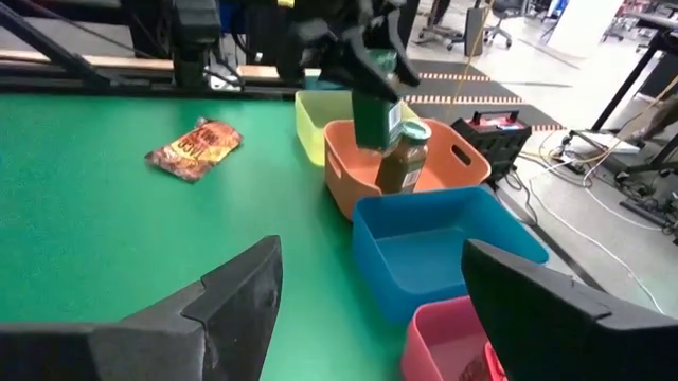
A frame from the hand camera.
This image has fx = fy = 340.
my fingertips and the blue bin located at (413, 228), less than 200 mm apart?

No.

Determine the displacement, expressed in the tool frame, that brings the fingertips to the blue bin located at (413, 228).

Right by 78 mm, down by 138 mm, forward by 295 mm.

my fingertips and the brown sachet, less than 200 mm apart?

No.

